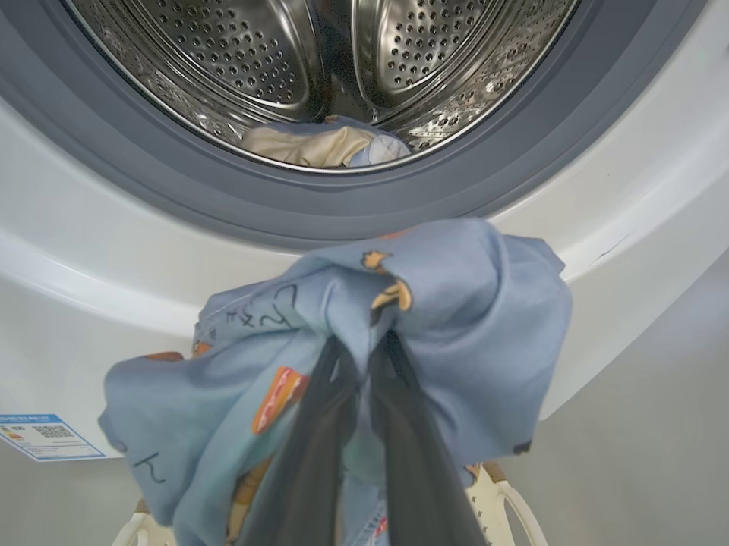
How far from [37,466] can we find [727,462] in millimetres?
836

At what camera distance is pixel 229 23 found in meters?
0.46

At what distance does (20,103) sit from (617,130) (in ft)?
0.99

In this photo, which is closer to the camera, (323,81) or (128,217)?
(128,217)

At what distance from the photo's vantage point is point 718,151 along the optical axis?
0.21m

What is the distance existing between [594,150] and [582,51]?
2.21 inches

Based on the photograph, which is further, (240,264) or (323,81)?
(323,81)

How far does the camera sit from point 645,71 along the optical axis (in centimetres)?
18.0

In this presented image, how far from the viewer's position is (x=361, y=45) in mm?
480

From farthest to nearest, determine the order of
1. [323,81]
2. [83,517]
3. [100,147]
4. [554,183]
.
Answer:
[323,81], [83,517], [554,183], [100,147]

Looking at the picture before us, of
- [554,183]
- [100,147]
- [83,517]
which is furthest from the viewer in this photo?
[83,517]

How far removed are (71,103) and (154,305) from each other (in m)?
0.13

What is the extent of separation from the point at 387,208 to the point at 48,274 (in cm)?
20.2

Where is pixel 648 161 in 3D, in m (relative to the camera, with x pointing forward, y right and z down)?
(0.223, 0.176, -0.070)

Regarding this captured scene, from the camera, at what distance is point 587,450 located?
1.517ft

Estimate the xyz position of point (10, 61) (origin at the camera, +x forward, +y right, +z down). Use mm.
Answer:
(146, -146, -88)

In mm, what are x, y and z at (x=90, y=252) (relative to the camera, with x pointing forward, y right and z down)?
(221, -163, -12)

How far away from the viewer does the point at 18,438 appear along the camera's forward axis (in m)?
0.34

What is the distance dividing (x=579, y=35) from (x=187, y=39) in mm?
464

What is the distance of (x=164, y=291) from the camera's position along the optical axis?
9.77 inches

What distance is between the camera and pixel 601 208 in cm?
24.4

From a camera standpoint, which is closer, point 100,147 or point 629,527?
point 100,147

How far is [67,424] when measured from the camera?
12.81 inches
